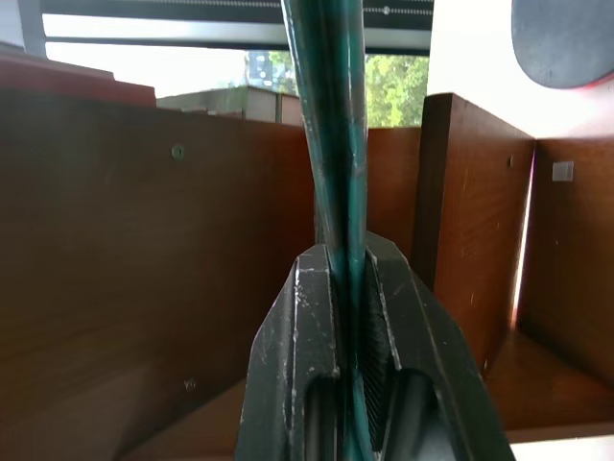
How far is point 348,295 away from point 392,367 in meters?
0.020

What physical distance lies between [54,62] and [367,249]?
5.32 inches

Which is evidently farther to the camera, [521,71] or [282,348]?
[521,71]

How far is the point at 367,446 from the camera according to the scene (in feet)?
0.252

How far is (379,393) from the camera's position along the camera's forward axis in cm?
6.5

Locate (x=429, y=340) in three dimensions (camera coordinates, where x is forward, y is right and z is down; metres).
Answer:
(0.062, 0.020, 0.018)

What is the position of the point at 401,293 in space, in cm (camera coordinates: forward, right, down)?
(6.8, 1.7, 1.1)

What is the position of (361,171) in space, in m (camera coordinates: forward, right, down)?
(0.069, 0.010, -0.011)

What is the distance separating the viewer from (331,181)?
0.228 ft

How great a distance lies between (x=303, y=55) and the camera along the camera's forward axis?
63mm

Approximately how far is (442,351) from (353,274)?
2.2 cm

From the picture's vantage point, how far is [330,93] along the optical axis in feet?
0.212

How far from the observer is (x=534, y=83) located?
0.962 ft

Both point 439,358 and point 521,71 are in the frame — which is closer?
point 439,358

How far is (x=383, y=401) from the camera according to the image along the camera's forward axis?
0.063 m

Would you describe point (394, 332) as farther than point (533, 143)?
No

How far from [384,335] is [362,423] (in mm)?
25

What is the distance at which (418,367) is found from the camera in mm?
58

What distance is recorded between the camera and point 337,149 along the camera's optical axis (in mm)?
67
